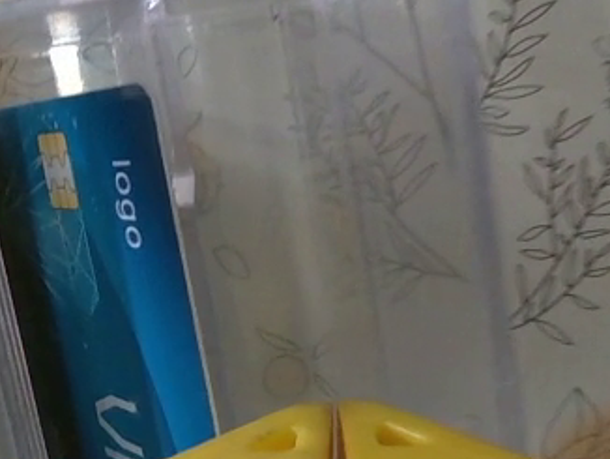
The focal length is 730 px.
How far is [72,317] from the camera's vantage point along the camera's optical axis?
0.110 metres

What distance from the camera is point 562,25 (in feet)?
0.436

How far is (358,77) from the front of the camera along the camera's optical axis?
0.447 ft

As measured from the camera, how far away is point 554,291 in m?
0.144

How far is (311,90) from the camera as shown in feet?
0.450

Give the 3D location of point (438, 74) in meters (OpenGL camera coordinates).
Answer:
(0.025, 0.029, -0.136)

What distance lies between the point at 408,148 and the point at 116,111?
6.4 cm

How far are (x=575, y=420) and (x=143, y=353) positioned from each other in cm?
9.4

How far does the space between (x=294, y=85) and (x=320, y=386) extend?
60 mm

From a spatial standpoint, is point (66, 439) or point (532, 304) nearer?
point (66, 439)

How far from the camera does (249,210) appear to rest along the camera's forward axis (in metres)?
0.142

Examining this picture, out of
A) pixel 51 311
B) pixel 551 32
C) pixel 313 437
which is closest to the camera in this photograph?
pixel 313 437

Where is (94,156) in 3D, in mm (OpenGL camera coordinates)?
(-28, 10, -96)

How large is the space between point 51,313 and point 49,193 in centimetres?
2.0

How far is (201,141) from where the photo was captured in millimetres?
140

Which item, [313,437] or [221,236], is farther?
[221,236]

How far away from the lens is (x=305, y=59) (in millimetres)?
136

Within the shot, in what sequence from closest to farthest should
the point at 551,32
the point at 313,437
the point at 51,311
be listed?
the point at 313,437 < the point at 51,311 < the point at 551,32

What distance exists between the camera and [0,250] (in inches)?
4.66

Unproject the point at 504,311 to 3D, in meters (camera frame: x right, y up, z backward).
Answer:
(0.039, -0.016, -0.146)

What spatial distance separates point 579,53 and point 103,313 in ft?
0.316

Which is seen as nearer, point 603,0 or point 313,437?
point 313,437

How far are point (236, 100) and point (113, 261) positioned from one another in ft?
0.165
